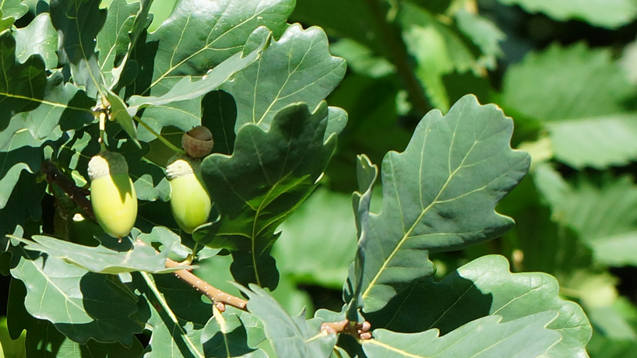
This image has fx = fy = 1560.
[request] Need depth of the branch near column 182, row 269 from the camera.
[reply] Roughly 50.2 cm from the viewpoint.
